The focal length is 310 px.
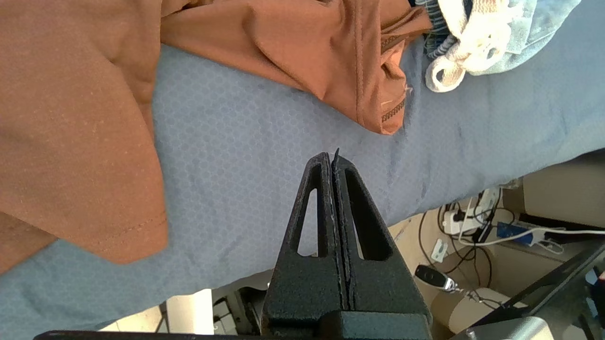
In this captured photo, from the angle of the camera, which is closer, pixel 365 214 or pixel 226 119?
pixel 365 214

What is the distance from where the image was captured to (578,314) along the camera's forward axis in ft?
1.322

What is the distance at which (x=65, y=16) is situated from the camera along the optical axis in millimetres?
178

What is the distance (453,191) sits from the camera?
0.432 metres

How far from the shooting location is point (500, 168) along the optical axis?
1.547 feet

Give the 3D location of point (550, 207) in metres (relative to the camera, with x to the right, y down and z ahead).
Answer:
(1.023, 0.137, 1.264)

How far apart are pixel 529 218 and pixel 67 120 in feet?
5.398

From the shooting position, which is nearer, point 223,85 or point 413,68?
point 223,85

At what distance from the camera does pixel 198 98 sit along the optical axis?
0.253 metres

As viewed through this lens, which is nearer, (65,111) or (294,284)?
(294,284)

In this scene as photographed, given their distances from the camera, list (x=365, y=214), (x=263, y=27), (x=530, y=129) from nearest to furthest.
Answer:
1. (x=365, y=214)
2. (x=263, y=27)
3. (x=530, y=129)

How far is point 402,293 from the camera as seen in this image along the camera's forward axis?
75 mm

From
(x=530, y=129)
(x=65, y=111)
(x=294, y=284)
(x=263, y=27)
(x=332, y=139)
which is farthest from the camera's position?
(x=530, y=129)

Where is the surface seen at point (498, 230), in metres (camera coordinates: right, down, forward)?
(0.890, 0.256, 1.395)

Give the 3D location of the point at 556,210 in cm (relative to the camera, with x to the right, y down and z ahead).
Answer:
(103.3, 14.9, 125.1)

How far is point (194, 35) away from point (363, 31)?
0.136 metres

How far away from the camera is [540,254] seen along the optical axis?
1264mm

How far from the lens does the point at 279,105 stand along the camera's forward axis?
0.938 ft

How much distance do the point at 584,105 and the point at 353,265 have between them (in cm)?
71.4

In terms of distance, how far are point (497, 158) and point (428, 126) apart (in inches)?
6.69

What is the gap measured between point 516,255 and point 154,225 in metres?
1.549

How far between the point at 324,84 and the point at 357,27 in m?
0.054

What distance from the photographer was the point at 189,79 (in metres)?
0.248
